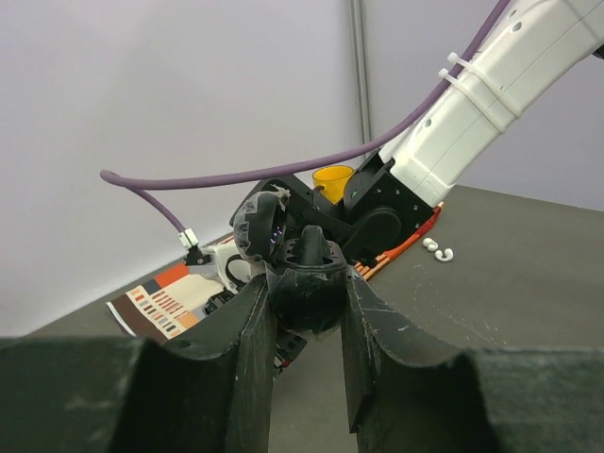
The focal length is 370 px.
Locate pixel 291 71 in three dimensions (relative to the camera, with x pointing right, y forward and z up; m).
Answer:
(-0.036, 0.847, 0.359)

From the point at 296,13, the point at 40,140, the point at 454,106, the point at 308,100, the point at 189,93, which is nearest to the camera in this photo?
the point at 454,106

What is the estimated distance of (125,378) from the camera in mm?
34

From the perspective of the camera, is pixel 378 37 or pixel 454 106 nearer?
pixel 454 106

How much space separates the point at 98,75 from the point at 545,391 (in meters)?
0.72

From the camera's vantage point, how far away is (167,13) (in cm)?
64.0

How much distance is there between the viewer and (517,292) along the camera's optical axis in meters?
0.51

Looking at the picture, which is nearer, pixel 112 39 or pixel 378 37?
pixel 112 39

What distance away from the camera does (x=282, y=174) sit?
31.4 centimetres

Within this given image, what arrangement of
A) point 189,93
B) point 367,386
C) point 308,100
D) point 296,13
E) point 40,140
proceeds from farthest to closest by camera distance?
1. point 308,100
2. point 296,13
3. point 189,93
4. point 40,140
5. point 367,386

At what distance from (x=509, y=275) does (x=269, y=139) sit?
0.57 m

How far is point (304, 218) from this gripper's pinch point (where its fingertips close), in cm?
16.7

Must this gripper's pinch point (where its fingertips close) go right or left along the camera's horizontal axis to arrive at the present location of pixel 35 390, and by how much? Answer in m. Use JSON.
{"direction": "left", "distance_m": 0.024}

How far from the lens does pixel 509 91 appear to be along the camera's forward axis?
10.36 inches

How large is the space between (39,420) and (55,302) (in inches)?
29.30

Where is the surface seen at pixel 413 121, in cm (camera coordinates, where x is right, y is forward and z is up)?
(8.9, 30.7, 8.8)

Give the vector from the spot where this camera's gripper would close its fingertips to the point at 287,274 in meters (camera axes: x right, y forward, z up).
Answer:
(-0.007, -0.043, 0.006)

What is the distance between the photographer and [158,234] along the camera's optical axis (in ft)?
2.40

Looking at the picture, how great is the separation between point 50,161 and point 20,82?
11.8 centimetres

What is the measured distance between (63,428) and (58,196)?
0.69 m

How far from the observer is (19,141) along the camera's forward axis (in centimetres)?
54.9

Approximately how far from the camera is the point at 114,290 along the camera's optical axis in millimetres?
688

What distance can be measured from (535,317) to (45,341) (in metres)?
0.54

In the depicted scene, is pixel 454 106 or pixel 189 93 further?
pixel 189 93

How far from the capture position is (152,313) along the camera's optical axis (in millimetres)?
588

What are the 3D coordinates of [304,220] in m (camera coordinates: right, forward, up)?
(-0.002, 0.314, 0.006)

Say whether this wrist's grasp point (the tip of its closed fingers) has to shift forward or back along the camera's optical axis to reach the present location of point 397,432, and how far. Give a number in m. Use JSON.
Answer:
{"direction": "back", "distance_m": 0.092}
